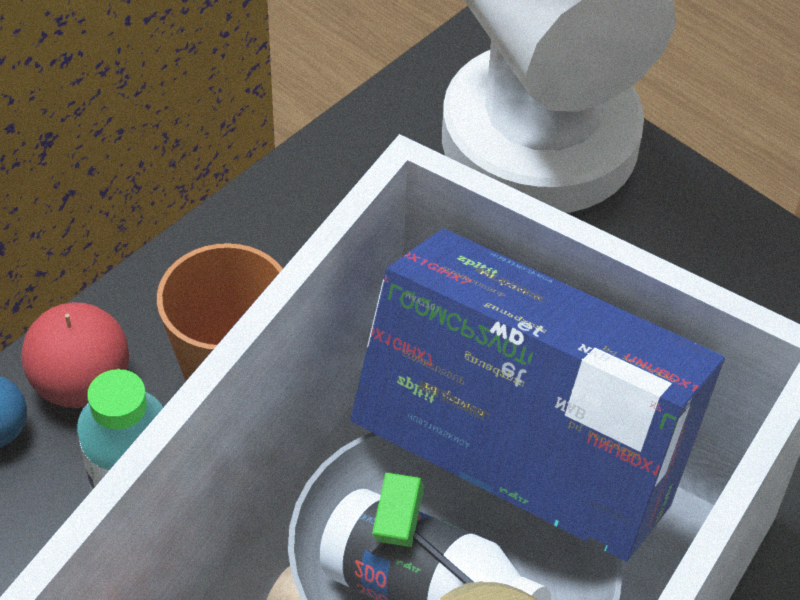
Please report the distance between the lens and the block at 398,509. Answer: From where the picture was taken, the block at 398,509 is about 84.9 centimetres away.
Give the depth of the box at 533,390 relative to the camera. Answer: Measured from the camera, the box at 533,390 is 86.1 centimetres away.
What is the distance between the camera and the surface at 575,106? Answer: The estimated depth of the surface at 575,106 from the camera is 106.2 centimetres.
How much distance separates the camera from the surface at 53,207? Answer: The camera is separated from the surface at 53,207 by 140.6 centimetres.
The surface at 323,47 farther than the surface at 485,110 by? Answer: The surface at 323,47 is farther from the camera than the surface at 485,110 by 110.9 centimetres.
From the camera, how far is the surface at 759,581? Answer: The surface at 759,581 lies at roughly 97.0 centimetres from the camera.
